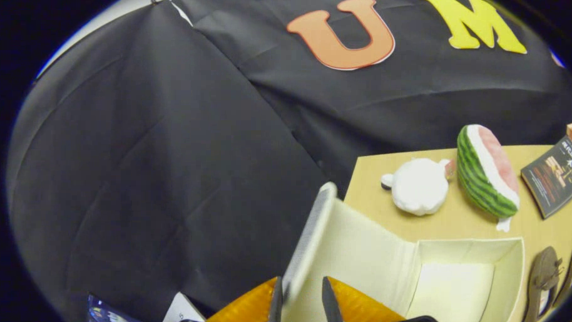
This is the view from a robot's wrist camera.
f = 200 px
Q1. How far into the scene is the light wooden table at (464,223), counting from the camera? Use a full sentence.
A1. From the lens, the light wooden table at (464,223) is about 322 millimetres away.

Q2. Which is closer to the camera if you compare the cream storage box at (451,285) and the spot at (393,181)? Use a full sentence.
A2. In this photo, of the cream storage box at (451,285) and the spot at (393,181), the one closer to the camera is the cream storage box at (451,285).

Q3. Which of these is closer to the viewer: the spot at (384,98) or the spot at (312,193)? Use a full sentence.
A3. Between the spot at (312,193) and the spot at (384,98), the nearer to the camera turns out to be the spot at (384,98).

Q4. Which of the two, the spot at (415,57) or the spot at (217,197), is further from the camera? Use a full sentence.
A4. Of the spot at (415,57) and the spot at (217,197), the one farther from the camera is the spot at (217,197).

Q5. How far into the scene is the spot at (230,234), counting from the camera? Use a full sentence.
A5. From the viewpoint of this photo, the spot at (230,234) is 744 millimetres away.

Q6. what's the real distance the cream storage box at (451,285) to the spot at (217,197)
Use a full sentence.
A6. The straight-line distance between the cream storage box at (451,285) and the spot at (217,197) is 782 millimetres.

Q7. Distance, the light wooden table at (464,223) to the spot at (373,111)? Use a full sentence.
A7. The segment joining the light wooden table at (464,223) and the spot at (373,111) has a length of 533 millimetres.

